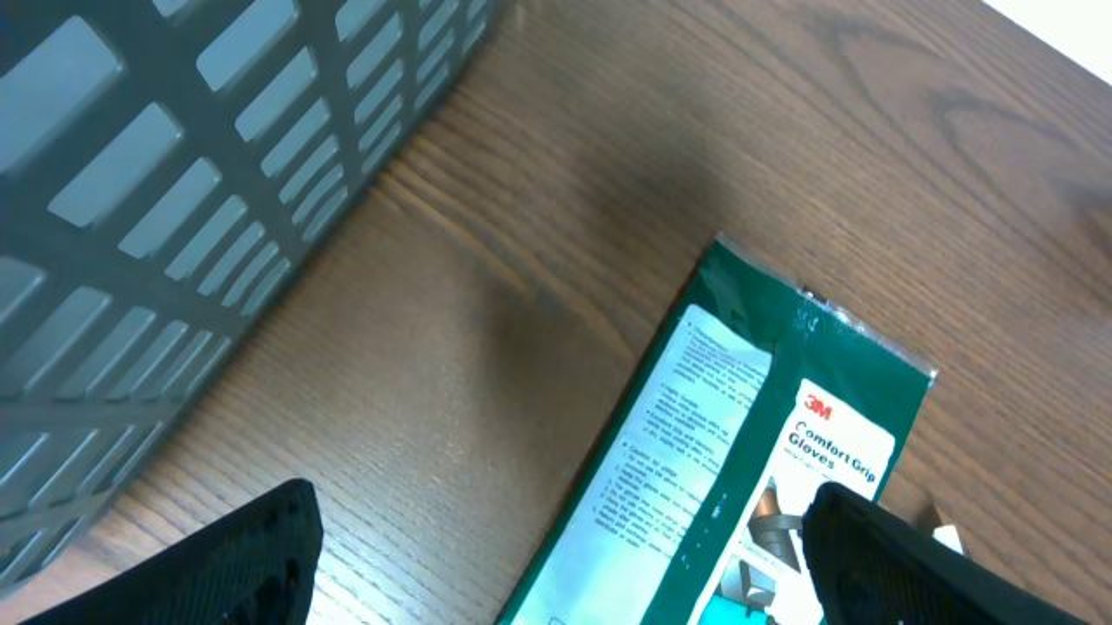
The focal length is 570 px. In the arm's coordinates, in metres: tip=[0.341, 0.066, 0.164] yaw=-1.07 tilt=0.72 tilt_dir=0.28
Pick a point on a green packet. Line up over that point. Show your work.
Green packet: pixel (770, 401)
Spot straight below the gripper: (483, 475)
Error right in the picture ≈ 0.139 m
Error up in the picture ≈ 0.037 m
Picture right, in the arm's axes = (cos(yaw), sin(yaw)) = (cos(-1.07), sin(-1.07)) = (0.480, -0.877)
Picture up, in the arm's axes = (-sin(yaw), cos(yaw)) = (0.877, 0.480)
Move = error right × picture right + error up × picture up = 0.139 × (0.480, -0.877) + 0.037 × (0.877, 0.480) = (0.099, -0.104) m
Target = tip + move = (0.341, 0.066) + (0.099, -0.104) = (0.440, -0.038) m
Length of the move = √(0.099² + (-0.104)²) = 0.144 m
Already lined up (within 0.02 m)? 0.144 ≥ 0.02, so no
